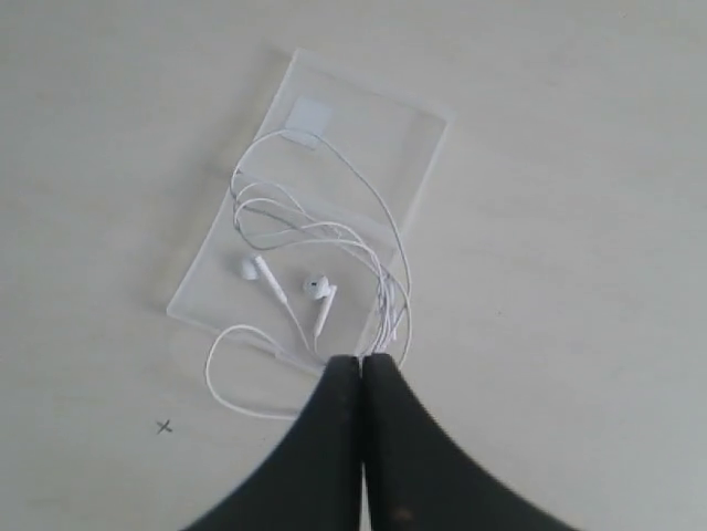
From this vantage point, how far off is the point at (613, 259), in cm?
~34.3 cm
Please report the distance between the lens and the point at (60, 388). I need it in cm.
~31.0 cm
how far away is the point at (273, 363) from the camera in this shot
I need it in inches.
~12.5 in
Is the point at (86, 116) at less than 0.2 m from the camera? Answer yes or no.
no
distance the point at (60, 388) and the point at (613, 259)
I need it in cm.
~33.8 cm
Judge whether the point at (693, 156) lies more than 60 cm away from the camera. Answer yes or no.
no
